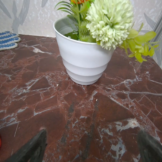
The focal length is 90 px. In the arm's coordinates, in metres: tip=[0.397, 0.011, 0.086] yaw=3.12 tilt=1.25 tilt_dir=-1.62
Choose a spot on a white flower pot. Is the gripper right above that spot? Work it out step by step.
White flower pot: at (84, 61)
Spot straight below the gripper: (86, 150)
Error right in the image ≈ -0.016 m
Error up in the image ≈ 0.109 m
Image right, in the arm's axes = (cos(yaw), sin(yaw)) = (cos(3.12), sin(3.12)) = (-1.000, 0.022)
Image up, in the arm's axes = (-sin(yaw), cos(yaw)) = (-0.022, -1.000)
Move = error right × image right + error up × image up = -0.016 × (-1.000, 0.022) + 0.109 × (-0.022, -1.000) = (0.014, -0.109) m
Goal = tip + move = (0.397, 0.011) + (0.014, -0.109) = (0.411, -0.098) m
Distance to move = √(0.014² + (-0.109)²) = 0.110 m
Lined up (within 0.02 m)? 0.110 ≥ 0.02, so no
